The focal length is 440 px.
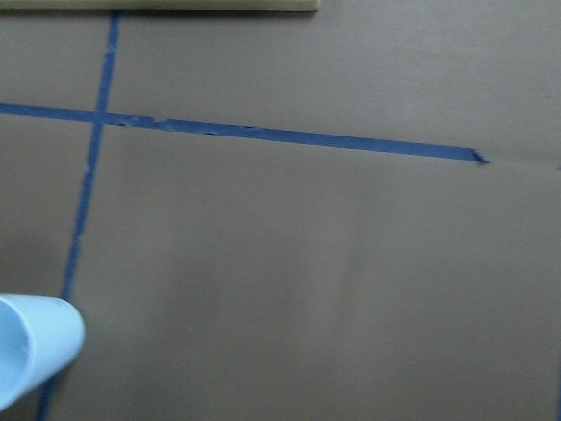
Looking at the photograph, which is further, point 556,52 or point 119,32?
point 119,32

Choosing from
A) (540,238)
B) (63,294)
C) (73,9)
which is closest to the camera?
(540,238)

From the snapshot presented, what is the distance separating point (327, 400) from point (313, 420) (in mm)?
19

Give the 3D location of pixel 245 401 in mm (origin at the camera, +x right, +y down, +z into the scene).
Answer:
(-27, 148, 346)

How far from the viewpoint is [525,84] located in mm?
353

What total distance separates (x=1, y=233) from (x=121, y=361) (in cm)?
15.0

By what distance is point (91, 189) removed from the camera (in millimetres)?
371

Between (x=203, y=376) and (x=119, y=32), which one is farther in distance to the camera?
(x=119, y=32)

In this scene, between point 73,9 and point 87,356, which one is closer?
point 87,356

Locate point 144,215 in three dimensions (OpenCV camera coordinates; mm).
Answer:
(-112, 4, 366)

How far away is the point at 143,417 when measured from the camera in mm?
350

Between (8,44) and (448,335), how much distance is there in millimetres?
444

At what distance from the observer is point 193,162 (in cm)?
36.7

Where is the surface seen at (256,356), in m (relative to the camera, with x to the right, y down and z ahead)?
(-0.019, 0.114, 0.349)

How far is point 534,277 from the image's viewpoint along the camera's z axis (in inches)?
13.33

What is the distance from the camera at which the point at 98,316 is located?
1.183 ft

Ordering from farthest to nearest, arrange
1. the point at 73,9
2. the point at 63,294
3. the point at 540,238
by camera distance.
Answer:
the point at 73,9, the point at 63,294, the point at 540,238

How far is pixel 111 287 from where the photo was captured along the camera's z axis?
36.2 cm

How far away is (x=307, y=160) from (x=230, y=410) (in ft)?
0.674

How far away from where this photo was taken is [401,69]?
361mm

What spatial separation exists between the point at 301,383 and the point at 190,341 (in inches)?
3.68

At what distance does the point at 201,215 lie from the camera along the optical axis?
14.26 inches

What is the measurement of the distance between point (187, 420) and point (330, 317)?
13.8cm
